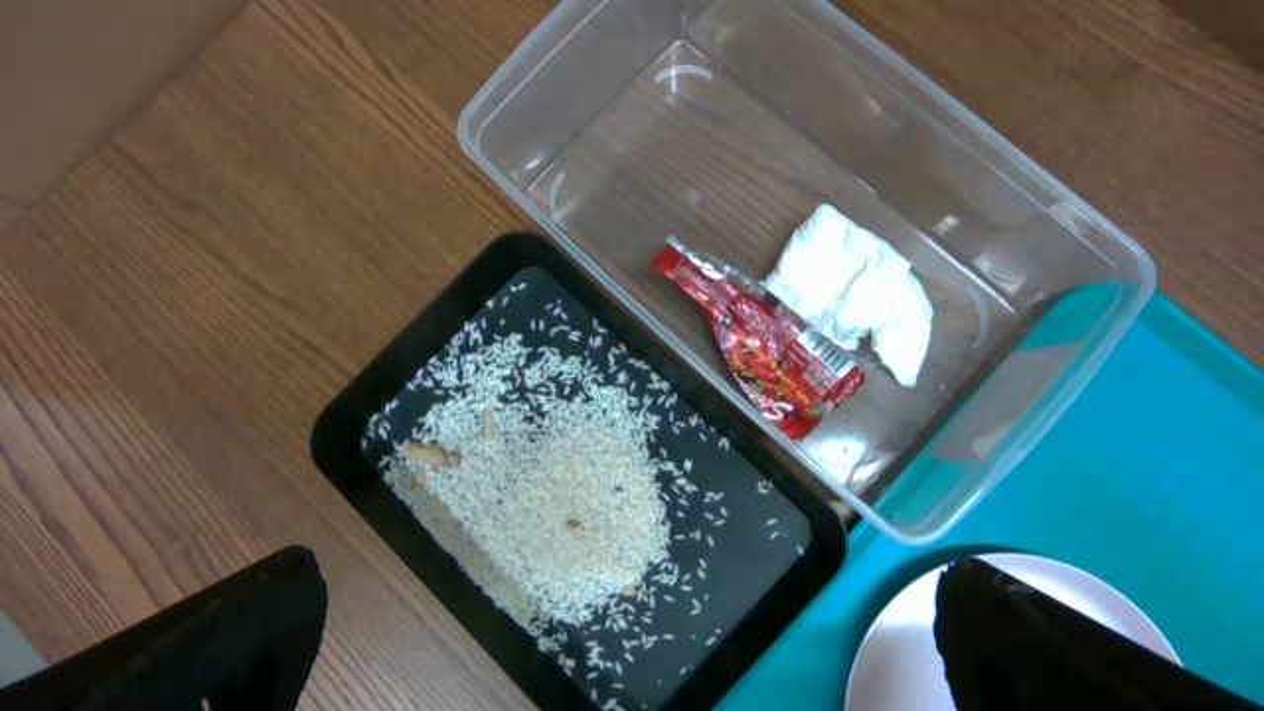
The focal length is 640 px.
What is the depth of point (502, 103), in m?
0.346
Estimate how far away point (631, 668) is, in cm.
38.0
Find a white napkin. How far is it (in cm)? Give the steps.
Pixel: (840, 279)
Edges: (789, 244), (929, 336)
Size in the image = √((929 - 789)² + (336 - 244)²) = 168 px
Actual size ≈ 9.8 cm
Distance from the camera = focal length × actual size / size in the image = 640 × 9.8 / 168 = 37.3 cm
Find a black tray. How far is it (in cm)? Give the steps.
Pixel: (757, 601)
Edges: (411, 326), (746, 667)
Size in the image = √((746 - 411)² + (667 - 326)²) = 478 px
Actual size ≈ 28.4 cm
Distance from the camera = focal length × actual size / size in the image = 640 × 28.4 / 478 = 38.0 cm
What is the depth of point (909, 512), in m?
0.322
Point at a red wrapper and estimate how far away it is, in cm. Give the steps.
Pixel: (800, 376)
Edges: (659, 255), (834, 408)
Size in the image = √((834 - 659)² + (408 - 255)²) = 232 px
Actual size ≈ 13.3 cm
Distance from the camera = focal length × actual size / size in the image = 640 × 13.3 / 232 = 36.7 cm
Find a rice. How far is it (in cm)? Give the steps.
Pixel: (542, 512)
Edges: (433, 360), (638, 582)
Size in the image = √((638 - 433)² + (582 - 360)²) = 302 px
Actual size ≈ 19.0 cm
Distance from the camera = focal length × actual size / size in the image = 640 × 19.0 / 302 = 40.3 cm
